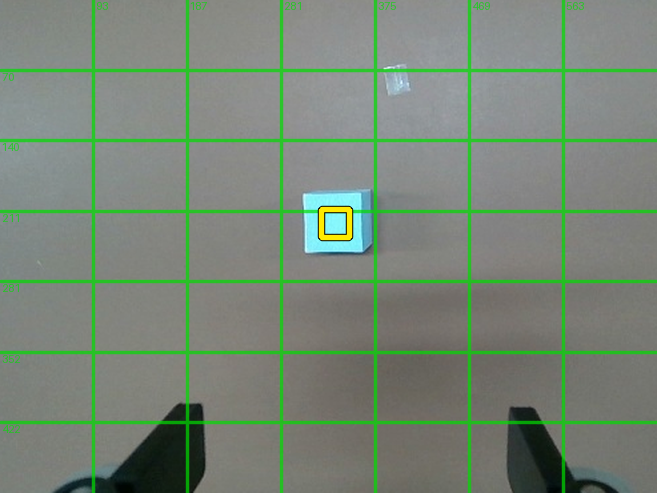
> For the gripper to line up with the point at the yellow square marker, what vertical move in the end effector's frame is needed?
It's 31 mm up.
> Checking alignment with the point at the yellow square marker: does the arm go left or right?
Left, no doubt.
